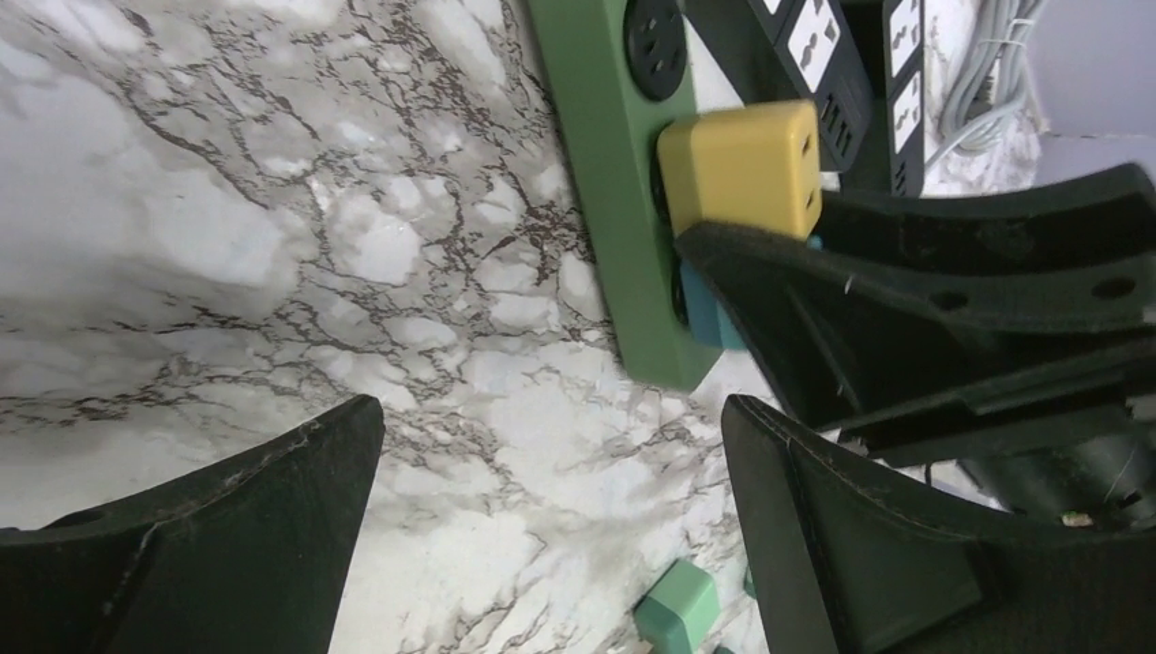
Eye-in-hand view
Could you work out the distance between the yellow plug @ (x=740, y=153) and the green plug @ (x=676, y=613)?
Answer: Roughly 25.2 cm in a straight line.
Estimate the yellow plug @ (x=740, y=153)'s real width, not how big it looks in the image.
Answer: That'd be about 4.8 cm.
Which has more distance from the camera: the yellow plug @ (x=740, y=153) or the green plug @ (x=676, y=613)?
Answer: That's the green plug.
